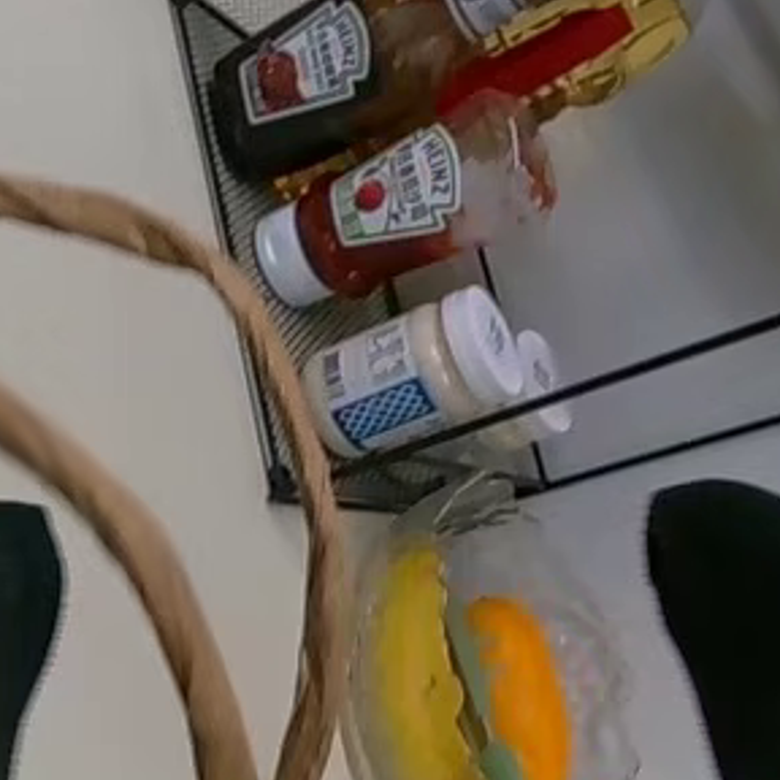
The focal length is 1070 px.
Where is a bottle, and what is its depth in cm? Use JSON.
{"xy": [464, 182], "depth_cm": 48.1}
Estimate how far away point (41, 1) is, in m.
0.45
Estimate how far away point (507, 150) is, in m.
0.47
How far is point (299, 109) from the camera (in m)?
0.52
